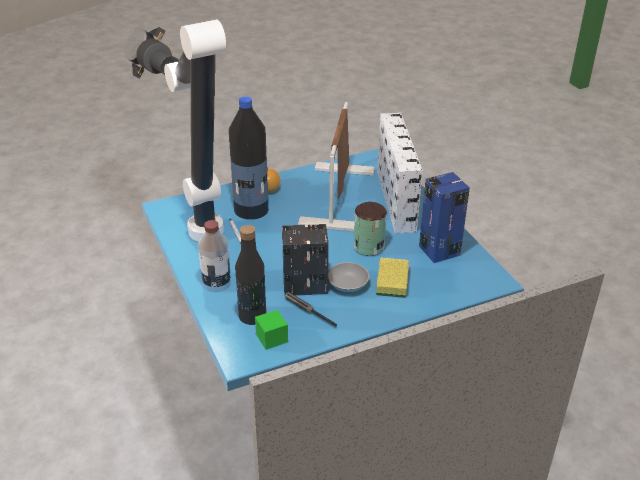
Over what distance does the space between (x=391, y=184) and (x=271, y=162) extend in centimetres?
148.8

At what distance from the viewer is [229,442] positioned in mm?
2263

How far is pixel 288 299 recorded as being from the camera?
178.7 centimetres

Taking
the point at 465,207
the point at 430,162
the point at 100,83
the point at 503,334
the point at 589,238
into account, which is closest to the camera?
the point at 503,334

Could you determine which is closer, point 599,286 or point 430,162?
point 599,286

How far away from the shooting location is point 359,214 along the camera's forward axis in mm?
1870

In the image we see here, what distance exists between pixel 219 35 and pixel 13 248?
1704 millimetres

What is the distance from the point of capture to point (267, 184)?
79.60 inches

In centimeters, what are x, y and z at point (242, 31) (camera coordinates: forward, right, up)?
(452.1, -42.9, 115.5)

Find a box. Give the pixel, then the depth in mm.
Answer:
[399,172], 1890 mm

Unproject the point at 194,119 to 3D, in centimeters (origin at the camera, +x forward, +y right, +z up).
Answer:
(173.0, -26.6, 25.6)

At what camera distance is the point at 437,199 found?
181.1 centimetres

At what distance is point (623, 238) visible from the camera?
9.917 ft

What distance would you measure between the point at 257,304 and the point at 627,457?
1196 millimetres

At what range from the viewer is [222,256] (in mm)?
1767

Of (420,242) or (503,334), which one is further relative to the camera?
(420,242)

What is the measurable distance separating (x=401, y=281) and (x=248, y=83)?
7.969ft

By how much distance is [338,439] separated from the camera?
4.999 ft
